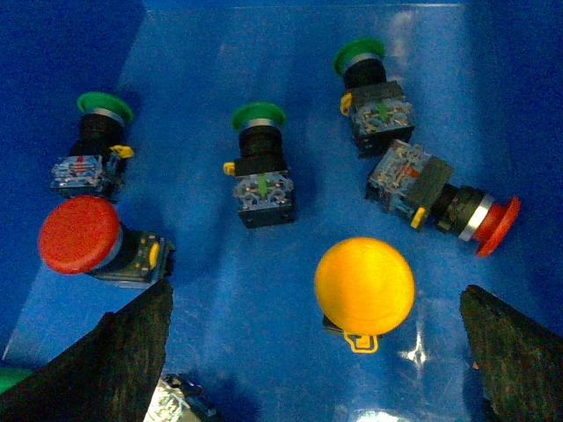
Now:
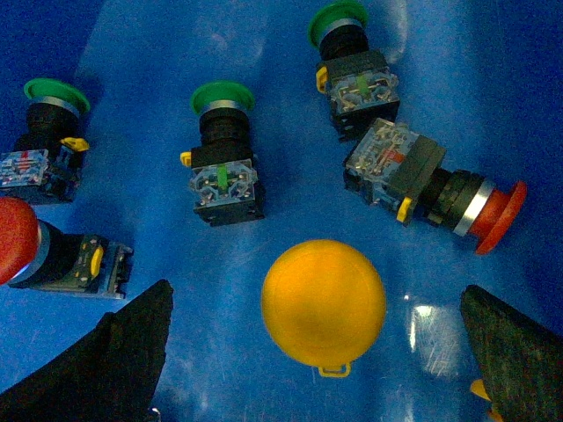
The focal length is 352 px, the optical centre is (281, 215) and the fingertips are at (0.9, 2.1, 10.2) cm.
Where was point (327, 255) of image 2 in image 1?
[368, 249]
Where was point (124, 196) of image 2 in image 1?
[165, 198]
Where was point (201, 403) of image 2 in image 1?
[240, 381]
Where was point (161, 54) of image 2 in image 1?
[196, 73]
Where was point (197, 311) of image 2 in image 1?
[236, 302]
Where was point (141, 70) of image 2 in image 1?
[177, 87]
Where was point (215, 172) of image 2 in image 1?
[256, 181]
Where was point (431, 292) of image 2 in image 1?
[439, 288]
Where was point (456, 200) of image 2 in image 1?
[462, 210]
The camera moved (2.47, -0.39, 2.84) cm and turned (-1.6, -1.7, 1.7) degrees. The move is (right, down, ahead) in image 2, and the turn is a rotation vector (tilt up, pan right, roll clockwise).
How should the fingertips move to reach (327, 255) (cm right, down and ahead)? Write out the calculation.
Match in image 1: (368, 249)
Lens distortion: small
With the camera's turn undone = (368, 249) rotated by (1.6, 1.7, -1.7) degrees = (380, 237)
Parallax in x = 380 − 327 = 53 px
Pixels from centre = 380 − 281 = 99 px
Depth = (focal length × move right − pixels from centre × move ahead) / parallax = (352 × 2.47 − 99 × 2.84) / 53 = (869.44 − 281.16) / 53 = 588.28 / 53 = 11.1 cm
Right of the camera = (x − centre x) × depth / focal length = (327 − 281) × 11.1 / 352 = 1.5 cm
Down from the camera = (y − centre y) × depth / focal length = (255 − 215) × 11.1 / 352 = 1.3 cm
Offset = (right, down, depth) − fingertips = (1.5, 1.3, 11.1) − (0.9, 2.1, 10.2) = (0.6, -0.8, 0.9) cm
If I closed now, would that point be between the fingertips? maybe
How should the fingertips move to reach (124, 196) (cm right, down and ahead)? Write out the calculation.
Match in image 1: (165, 198)
Lens distortion: small
With the camera's turn undone = (165, 198) rotated by (1.6, 1.7, -1.7) degrees = (176, 192)
Parallax in x = 176 − 124 = 52 px
Pixels from centre = 176 − 281 = -105 px
Depth = (focal length × move right − pixels from centre × move ahead) / parallax = (352 × 2.47 − (-105) × 2.84) / 52 = (869.44 − (-298.2)) / 52 = 1167.64 / 52 = 22.5 cm
Right of the camera = (x − centre x) × depth / focal length = (124 − 281) × 22.5 / 352 = -10.0 cm
Down from the camera = (y − centre y) × depth / focal length = (196 − 215) × 22.5 / 352 = -1.2 cm
Offset = (right, down, depth) − fingertips = (-10.0, -1.2, 22.5) − (0.9, 2.1, 10.2) = (-10.9, -3.3, 12.3) cm
If I closed now, would that point be between the fingertips? no
